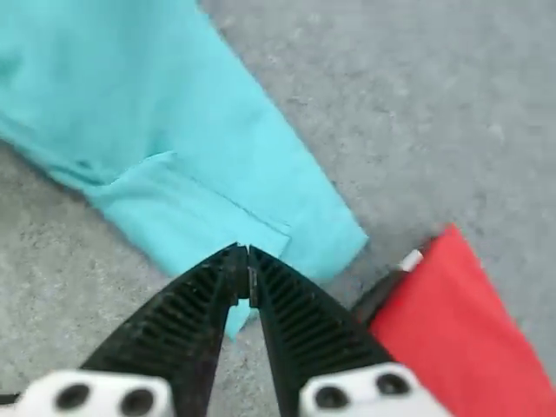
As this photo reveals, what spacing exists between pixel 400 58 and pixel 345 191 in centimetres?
10.9

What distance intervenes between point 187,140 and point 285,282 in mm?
181

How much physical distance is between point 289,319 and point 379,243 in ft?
0.761

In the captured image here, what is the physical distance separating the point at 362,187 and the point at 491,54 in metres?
0.153

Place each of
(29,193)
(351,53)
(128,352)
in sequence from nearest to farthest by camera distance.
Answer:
(128,352) < (29,193) < (351,53)

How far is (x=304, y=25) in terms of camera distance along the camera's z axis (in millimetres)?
279

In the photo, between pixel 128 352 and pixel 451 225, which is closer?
pixel 128 352

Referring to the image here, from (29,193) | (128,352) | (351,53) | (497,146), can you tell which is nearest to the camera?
(128,352)

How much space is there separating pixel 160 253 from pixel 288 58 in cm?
16.4

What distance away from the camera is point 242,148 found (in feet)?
0.914

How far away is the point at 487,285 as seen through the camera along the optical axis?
303 millimetres

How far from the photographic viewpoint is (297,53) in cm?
28.0

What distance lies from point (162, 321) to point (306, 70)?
0.231 m

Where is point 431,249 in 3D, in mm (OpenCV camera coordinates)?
(119, 35, 299)

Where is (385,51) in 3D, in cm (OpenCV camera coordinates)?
(8.4, -11.4, 29.7)

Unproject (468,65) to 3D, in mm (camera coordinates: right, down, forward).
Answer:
(156, -110, 316)

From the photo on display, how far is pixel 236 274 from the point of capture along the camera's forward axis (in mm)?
122

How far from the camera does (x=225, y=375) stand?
0.980 ft

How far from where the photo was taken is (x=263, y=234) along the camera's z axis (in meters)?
0.289

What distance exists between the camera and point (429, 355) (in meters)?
0.263

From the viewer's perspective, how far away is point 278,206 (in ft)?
0.945
